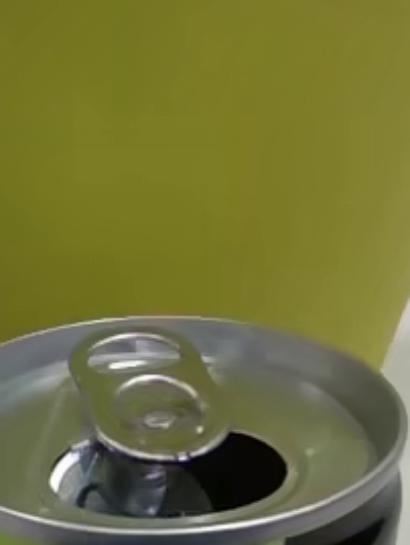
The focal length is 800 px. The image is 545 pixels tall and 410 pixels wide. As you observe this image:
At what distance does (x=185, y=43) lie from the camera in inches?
4.38

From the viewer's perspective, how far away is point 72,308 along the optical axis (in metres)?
0.132

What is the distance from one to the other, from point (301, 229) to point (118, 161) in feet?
0.118

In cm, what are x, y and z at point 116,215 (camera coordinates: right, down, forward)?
(-1.4, -0.8, 12.4)

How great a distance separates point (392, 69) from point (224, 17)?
0.109ft

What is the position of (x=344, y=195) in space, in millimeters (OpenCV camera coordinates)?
(23, -13, 140)

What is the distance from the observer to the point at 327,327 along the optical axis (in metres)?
0.158

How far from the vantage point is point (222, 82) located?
0.116 meters

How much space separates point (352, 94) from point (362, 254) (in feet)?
0.116

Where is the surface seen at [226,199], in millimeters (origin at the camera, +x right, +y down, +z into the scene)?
(3, -11, 128)

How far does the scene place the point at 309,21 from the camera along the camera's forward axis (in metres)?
0.117

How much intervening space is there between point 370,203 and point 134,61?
0.054 metres

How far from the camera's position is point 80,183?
12.0cm

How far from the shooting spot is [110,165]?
11.9 centimetres

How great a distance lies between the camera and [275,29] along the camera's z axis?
11.5 centimetres

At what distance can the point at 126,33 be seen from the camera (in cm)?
10.8

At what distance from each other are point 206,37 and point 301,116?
0.069 feet

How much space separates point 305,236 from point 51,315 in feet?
0.148
